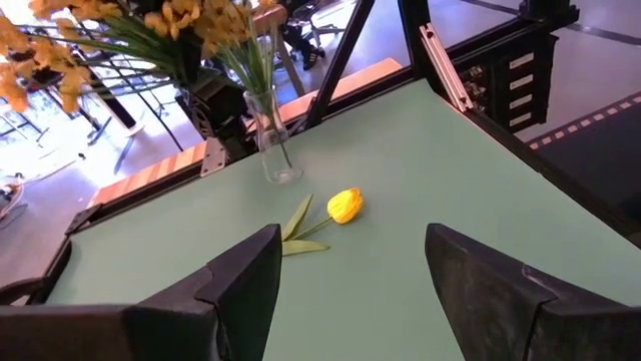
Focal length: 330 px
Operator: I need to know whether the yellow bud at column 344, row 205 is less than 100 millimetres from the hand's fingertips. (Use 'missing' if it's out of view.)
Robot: no
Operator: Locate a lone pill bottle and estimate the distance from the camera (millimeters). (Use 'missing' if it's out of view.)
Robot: missing
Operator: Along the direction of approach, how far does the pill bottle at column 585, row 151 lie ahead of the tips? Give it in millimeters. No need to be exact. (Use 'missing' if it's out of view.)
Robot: missing
